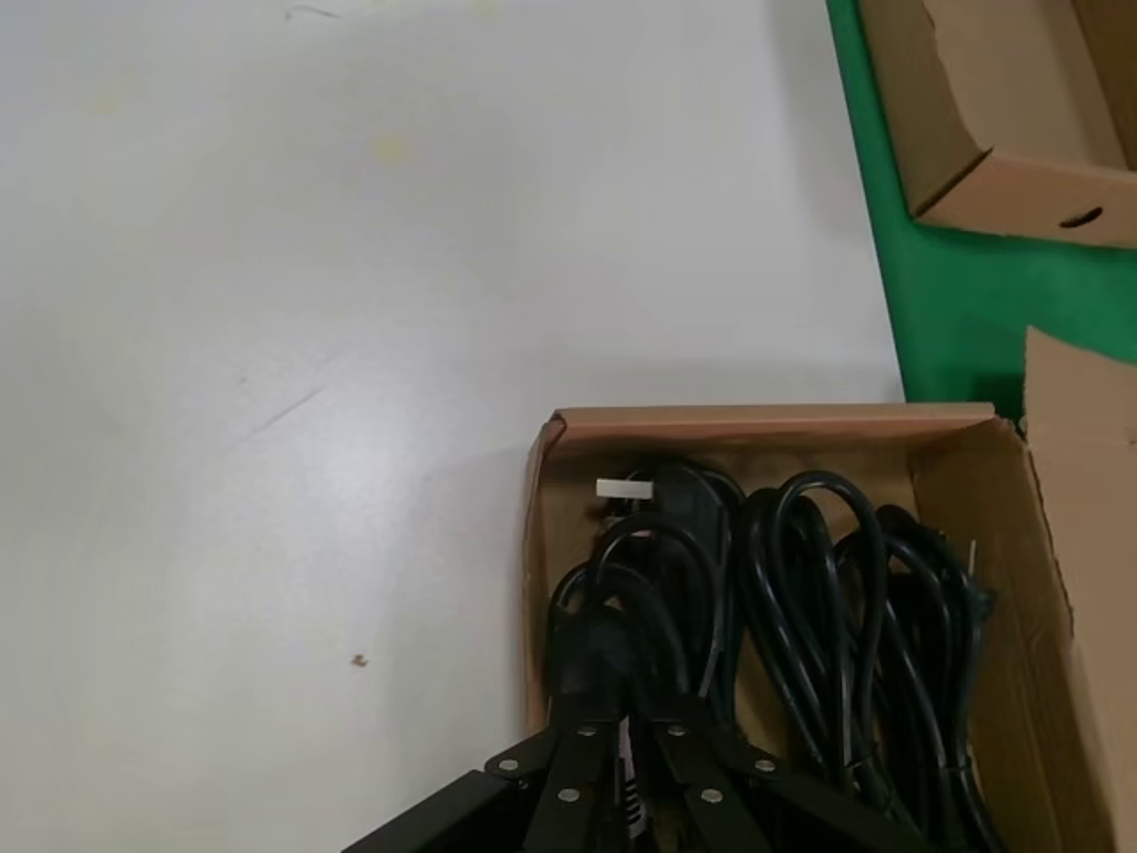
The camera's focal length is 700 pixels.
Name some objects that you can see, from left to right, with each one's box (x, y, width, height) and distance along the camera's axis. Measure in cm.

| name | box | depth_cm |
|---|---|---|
| brown cardboard box | [522, 332, 615, 521] | 26.6 |
| brown cardboard box | [860, 0, 277, 245] | 40.4 |

